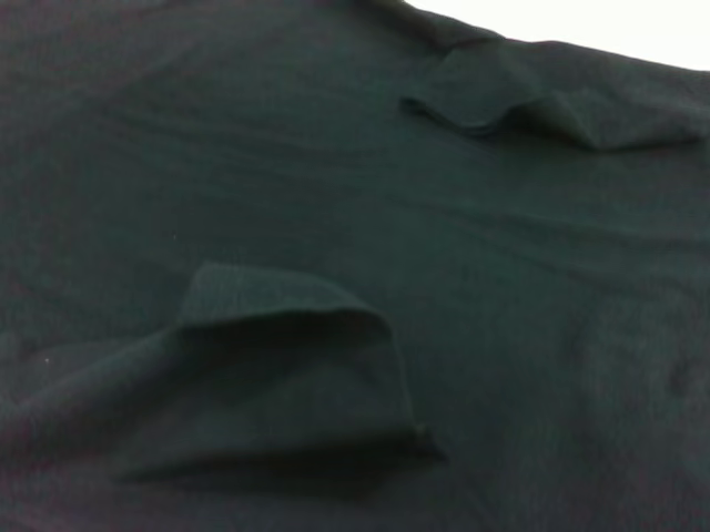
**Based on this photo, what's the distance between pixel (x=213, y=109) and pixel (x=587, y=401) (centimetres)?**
Approximately 31.2 centimetres

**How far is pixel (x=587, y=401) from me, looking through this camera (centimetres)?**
Approximately 26.7 centimetres

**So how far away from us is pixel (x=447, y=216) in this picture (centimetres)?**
Approximately 35.9 centimetres

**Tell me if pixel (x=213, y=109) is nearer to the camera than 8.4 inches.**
Nope

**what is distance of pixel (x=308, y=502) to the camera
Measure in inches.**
Approximately 9.6 inches

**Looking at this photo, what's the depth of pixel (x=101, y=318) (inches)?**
Approximately 12.4 inches

